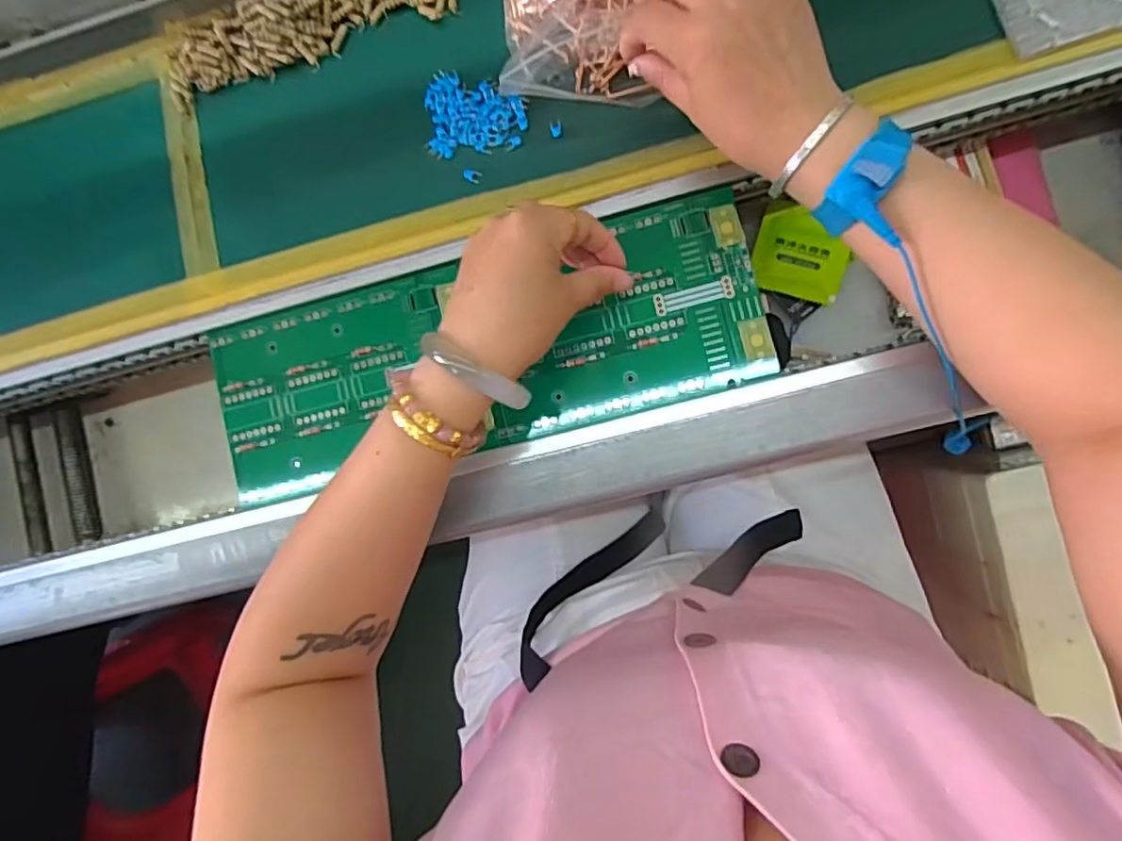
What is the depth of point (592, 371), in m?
0.398
